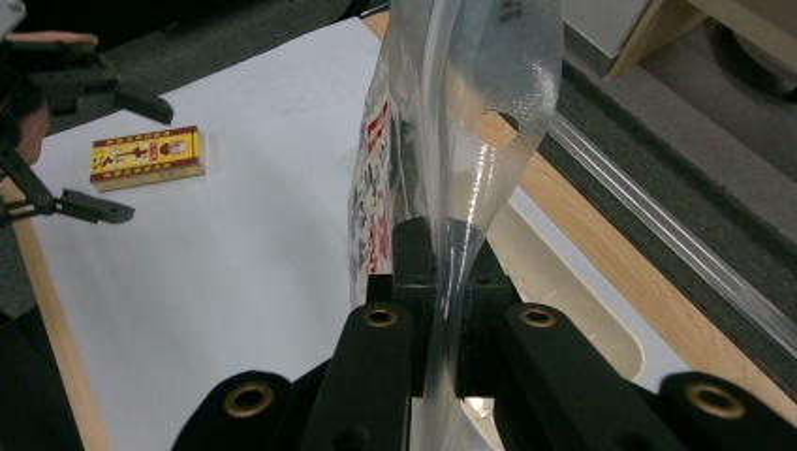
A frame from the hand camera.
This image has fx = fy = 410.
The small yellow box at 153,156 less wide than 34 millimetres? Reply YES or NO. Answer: NO.
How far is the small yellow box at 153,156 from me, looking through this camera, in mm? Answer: Approximately 475 millimetres.
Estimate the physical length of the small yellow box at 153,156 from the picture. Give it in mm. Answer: Approximately 124 millimetres.
